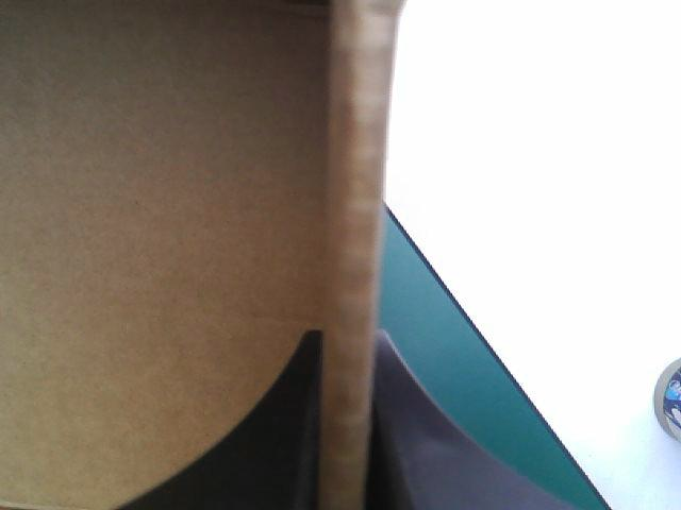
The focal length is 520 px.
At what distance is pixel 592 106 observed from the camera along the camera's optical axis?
0.949 feet

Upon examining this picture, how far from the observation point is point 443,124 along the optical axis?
0.285m

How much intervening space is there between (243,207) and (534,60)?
0.209 m

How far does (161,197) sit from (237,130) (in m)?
0.030

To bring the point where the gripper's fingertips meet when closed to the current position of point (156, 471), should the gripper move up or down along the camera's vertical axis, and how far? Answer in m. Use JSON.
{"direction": "down", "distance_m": 0.049}

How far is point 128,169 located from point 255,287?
0.050 metres

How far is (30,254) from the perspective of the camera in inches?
6.23

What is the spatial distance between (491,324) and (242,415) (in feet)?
0.522

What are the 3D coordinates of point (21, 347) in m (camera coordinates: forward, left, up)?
(0.167, 0.100, -0.037)

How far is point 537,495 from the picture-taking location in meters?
0.062

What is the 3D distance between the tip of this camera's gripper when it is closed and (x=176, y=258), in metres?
0.065

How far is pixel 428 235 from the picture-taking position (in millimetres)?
284

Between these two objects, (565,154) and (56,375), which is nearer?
(56,375)

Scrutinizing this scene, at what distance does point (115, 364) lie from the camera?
0.167 m

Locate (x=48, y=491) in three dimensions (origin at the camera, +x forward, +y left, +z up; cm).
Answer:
(18.3, 10.1, -9.1)

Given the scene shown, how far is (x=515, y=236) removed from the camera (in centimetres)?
28.6

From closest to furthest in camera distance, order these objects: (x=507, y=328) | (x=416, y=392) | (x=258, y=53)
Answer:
1. (x=416, y=392)
2. (x=258, y=53)
3. (x=507, y=328)

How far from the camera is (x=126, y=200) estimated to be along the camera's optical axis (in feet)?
0.502

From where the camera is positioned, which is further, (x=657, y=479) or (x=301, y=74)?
(x=657, y=479)

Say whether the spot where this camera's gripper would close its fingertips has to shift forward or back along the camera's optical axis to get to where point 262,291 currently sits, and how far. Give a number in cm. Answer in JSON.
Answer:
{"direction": "forward", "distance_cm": 3.7}

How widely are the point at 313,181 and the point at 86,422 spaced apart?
0.110m

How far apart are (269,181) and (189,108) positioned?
29 millimetres

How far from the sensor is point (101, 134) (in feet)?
0.488

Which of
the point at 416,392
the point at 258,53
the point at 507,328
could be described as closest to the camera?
the point at 416,392

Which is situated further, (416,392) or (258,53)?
(258,53)

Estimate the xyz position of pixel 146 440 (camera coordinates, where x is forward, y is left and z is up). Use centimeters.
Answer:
(17.5, 6.4, -7.0)

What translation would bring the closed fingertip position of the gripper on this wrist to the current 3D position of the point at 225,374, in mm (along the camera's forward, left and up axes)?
(45, 38, -14)
